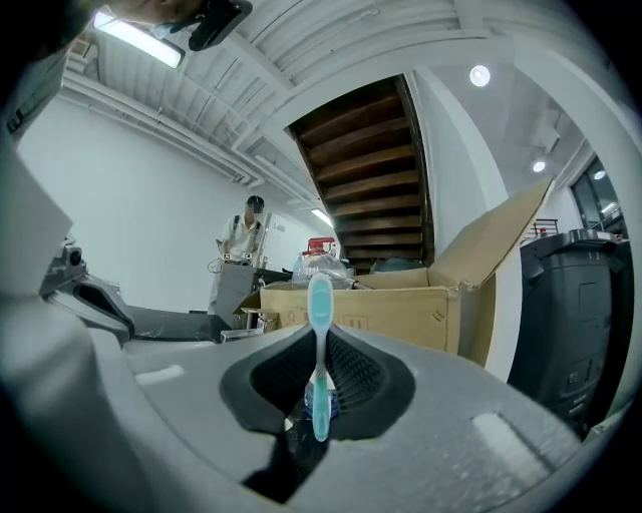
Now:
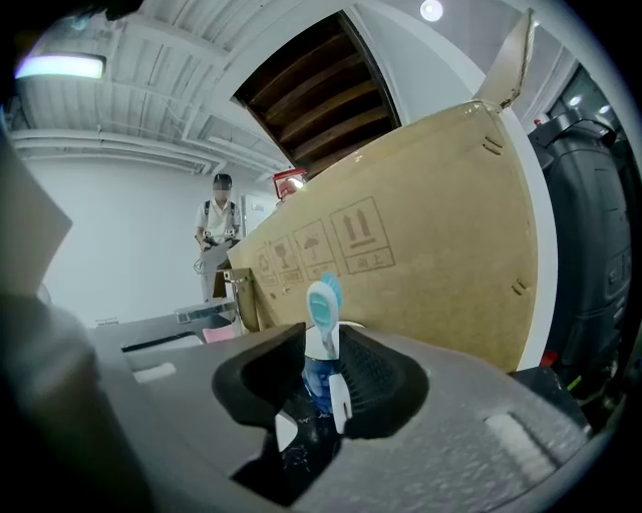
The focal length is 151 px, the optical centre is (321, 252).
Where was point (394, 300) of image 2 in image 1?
hidden
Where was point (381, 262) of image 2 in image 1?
hidden
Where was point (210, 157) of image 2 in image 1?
[251, 172]
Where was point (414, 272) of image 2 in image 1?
hidden
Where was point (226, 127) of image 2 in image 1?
[272, 150]
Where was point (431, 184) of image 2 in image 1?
[397, 326]
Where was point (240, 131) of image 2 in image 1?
[283, 157]
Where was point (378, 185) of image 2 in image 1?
[372, 315]
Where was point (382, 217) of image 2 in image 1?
[369, 330]
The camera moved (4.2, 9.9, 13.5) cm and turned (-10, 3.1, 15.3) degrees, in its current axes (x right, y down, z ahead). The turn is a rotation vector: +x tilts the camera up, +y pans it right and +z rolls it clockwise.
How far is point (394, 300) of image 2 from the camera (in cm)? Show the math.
In image 1: hidden, so can't triangulate
Estimated depth: about 13.6 cm
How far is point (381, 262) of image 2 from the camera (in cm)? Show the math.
In image 1: hidden, so can't triangulate
Estimated depth: about 13.7 cm
